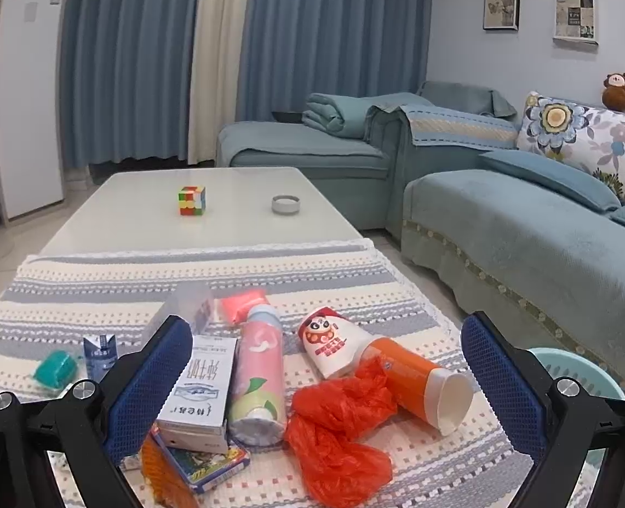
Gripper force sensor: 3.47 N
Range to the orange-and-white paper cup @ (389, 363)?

About 293 millimeters.

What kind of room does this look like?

It looks like a living room.

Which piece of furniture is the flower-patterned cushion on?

The sofa

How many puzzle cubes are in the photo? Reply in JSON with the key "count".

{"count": 1}

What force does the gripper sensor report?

3.47 N

